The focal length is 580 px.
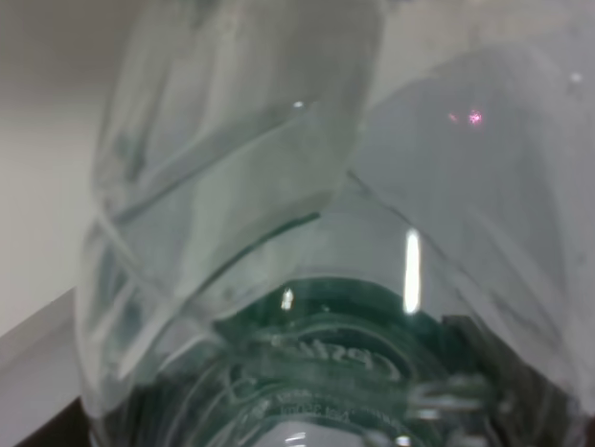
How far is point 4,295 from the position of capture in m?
0.22

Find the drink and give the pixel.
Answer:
(308, 369)

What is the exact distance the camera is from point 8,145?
0.19m

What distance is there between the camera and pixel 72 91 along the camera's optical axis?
201 mm

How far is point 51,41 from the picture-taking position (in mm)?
182

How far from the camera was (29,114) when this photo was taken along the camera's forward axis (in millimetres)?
188

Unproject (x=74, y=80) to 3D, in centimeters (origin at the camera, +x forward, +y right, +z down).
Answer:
(19.9, -7.5, -4.8)

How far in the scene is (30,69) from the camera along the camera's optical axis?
179 mm

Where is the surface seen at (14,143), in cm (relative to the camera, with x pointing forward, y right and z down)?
(18.9, -9.0, -2.6)

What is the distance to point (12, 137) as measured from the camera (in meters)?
0.19

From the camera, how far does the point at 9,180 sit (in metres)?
0.19

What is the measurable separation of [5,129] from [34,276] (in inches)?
2.84
